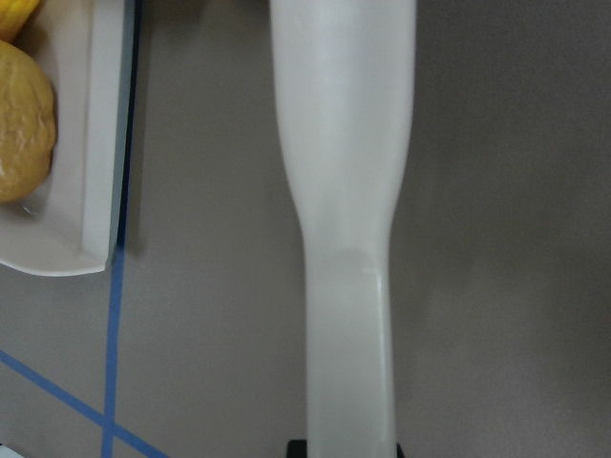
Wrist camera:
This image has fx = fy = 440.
Can you tell how far the spot at (52, 249) is from the camera? Use millimeters. A rough figure will do. -> 278
Note to self: check how much farther the spot at (217, 137) is from the camera than the spot at (534, 185). Use millimeters. A rough figure will do. -> 61
which one closer to camera, the spot at (558, 169) or the spot at (395, 230)? -> spot at (558, 169)
Which sits further from the lens, the spot at (94, 277) or the spot at (354, 181)? -> spot at (94, 277)
Report the point-to-point distance between the spot at (52, 249) and the spot at (558, 169). Use millimeters. A rough figure will do. -> 280
